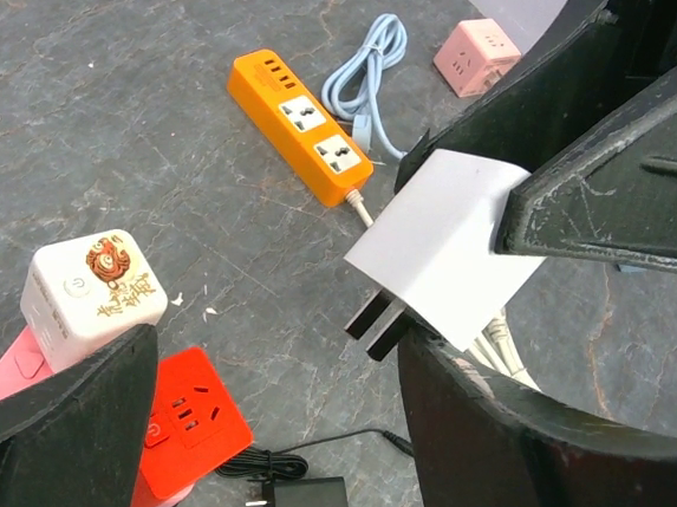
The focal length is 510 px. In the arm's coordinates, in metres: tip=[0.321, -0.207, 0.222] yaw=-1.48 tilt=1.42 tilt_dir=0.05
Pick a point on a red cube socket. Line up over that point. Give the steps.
Red cube socket: at (199, 434)
Where the gripper would land: (208, 430)
Offset right in the picture ≈ -0.005 m
Offset up in the picture ≈ -0.002 m
Picture right, in the arm's axes = (cos(yaw), sin(yaw)) = (cos(-1.48), sin(-1.48)) = (0.091, -0.996)
Picture up, in the arm's axes = (-sin(yaw), cos(yaw)) = (0.996, 0.091)
Move = offset right · picture right + offset up · picture up = -0.005 · (0.091, -0.996) + (-0.002) · (0.996, 0.091) = (-0.002, 0.005) m
Goal = tip + move = (0.321, -0.207) + (-0.002, 0.005) = (0.319, -0.202) m
Length of the move = √((-0.002)² + 0.005²) = 0.005 m
Lined up before moving (within 0.02 m)? 0.005 < 0.02, so yes
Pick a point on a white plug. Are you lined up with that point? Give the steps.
White plug: at (95, 293)
Where the gripper would land: (208, 430)
Offset right in the picture ≈ -0.064 m
Offset up in the picture ≈ 0.063 m
Picture right, in the arm's axes = (cos(yaw), sin(yaw)) = (cos(-1.48), sin(-1.48)) = (0.091, -0.996)
Picture up, in the arm's axes = (-sin(yaw), cos(yaw)) = (0.996, 0.091)
Move = offset right · picture right + offset up · picture up = -0.064 · (0.091, -0.996) + 0.063 · (0.996, 0.091) = (0.057, 0.069) m
Goal = tip + move = (0.321, -0.207) + (0.057, 0.069) = (0.378, -0.138) m
Length of the move = √(0.057² + 0.069²) = 0.089 m
Lined up (within 0.02 m)? 0.089 ≥ 0.02, so no
